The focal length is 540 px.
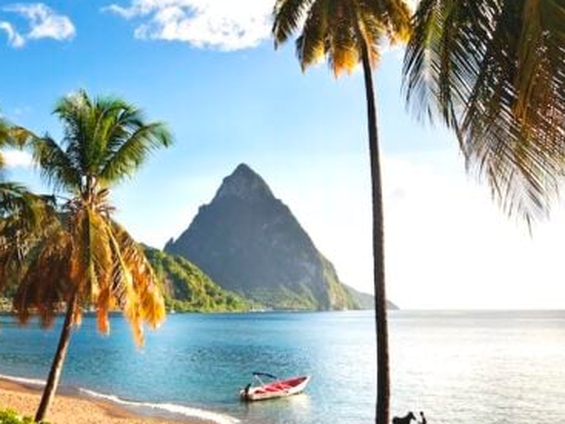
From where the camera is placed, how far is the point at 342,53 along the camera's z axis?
13276 millimetres

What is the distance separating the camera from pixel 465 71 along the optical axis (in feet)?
22.5

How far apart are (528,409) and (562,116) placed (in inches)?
1205

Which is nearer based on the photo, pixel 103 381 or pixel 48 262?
pixel 48 262

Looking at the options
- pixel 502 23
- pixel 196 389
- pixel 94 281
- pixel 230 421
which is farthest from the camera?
pixel 196 389

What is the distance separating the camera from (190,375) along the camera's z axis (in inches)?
1717

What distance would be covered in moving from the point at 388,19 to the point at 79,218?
28.0 ft

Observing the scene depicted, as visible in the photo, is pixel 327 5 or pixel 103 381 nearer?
pixel 327 5

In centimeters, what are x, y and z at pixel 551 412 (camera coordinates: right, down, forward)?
(1340, 1024, 3229)

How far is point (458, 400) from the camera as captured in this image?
35690 millimetres

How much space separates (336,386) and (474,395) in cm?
865

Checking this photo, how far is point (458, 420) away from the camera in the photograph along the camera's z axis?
29.9 meters

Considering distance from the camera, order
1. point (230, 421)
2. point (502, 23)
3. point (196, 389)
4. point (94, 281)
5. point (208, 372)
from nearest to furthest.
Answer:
point (502, 23)
point (94, 281)
point (230, 421)
point (196, 389)
point (208, 372)

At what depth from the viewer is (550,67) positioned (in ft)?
18.6

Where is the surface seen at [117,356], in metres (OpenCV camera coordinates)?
(-17.97, 15.52, 56.77)

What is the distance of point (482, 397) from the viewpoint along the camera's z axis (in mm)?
37060

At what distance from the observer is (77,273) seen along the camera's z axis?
11.9 m

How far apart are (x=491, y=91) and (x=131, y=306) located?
914 cm

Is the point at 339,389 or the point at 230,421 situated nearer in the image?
the point at 230,421

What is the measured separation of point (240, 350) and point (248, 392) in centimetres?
3427

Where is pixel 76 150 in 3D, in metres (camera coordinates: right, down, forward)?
(-5.37, -1.59, 13.16)

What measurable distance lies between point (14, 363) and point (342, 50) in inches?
1864

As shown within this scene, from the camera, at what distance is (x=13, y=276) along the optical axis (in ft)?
45.0
